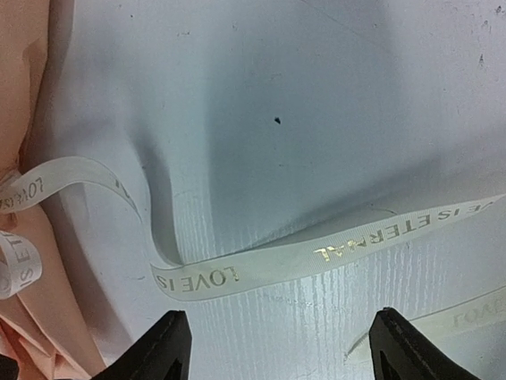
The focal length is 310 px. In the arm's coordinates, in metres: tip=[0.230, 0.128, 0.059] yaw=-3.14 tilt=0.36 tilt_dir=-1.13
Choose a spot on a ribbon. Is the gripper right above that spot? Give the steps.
Ribbon: at (358, 248)
Where the gripper would land: (303, 251)
Gap right in the image ≈ 0.028 m
Gap up in the image ≈ 0.003 m
Image right, in the arm's axes = (cos(yaw), sin(yaw)) = (cos(-3.14), sin(-3.14)) = (-1.000, -0.002)
Image up, in the arm's axes = (-sin(yaw), cos(yaw)) = (0.002, -1.000)
Move = gap right × image right + gap up × image up = 0.028 × (-1.000, -0.002) + 0.003 × (0.002, -1.000) = (-0.028, -0.003) m
Goal = tip + move = (0.230, 0.128) + (-0.028, -0.003) = (0.202, 0.125) m
Length of the move = √((-0.028)² + (-0.003)²) = 0.028 m
Lined up (within 0.02 m)? 0.028 ≥ 0.02, so no
